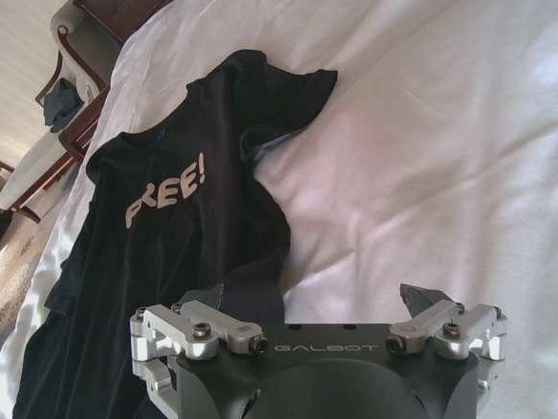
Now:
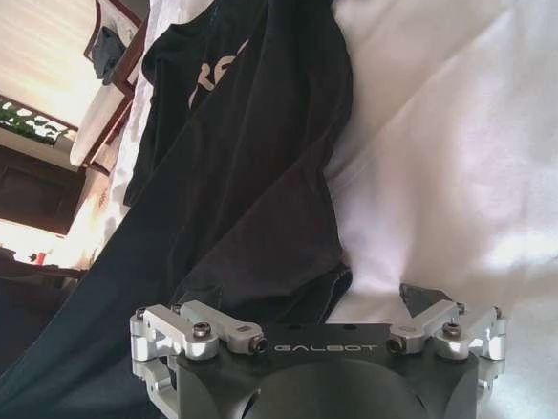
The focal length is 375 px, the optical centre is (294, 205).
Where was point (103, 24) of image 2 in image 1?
[62, 75]
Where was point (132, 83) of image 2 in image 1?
[81, 146]
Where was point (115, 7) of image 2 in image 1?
[77, 64]
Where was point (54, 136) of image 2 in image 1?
out of view
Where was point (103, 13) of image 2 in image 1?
[64, 66]
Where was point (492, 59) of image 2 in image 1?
[339, 280]
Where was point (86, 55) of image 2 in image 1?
[38, 100]
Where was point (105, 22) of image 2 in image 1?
[64, 74]
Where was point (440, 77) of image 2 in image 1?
[308, 280]
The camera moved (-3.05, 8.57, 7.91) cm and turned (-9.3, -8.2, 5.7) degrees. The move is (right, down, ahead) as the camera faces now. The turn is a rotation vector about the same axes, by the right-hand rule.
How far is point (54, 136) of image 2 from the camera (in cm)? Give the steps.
In image 1: out of view, so can't triangulate
Estimated depth ≈ 471.9 cm
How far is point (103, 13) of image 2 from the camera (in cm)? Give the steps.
In image 1: (64, 66)
Lens distortion: small
Without the rotation = (64, 66) rotated by (9.3, 8.2, -5.7) degrees = (105, 28)
Disparity in y = 28 - 13 = 15 px
Pixels from centre = 28 - 205 = -177 px
Depth = (focal length · move down - pixels from centre · move ahead) / disparity = (375 · 8.57 - (-177) · 7.91) / 15 = (3213.75 - (-1400.07)) / 15 = 4613.82 / 15 = 307.6 cm
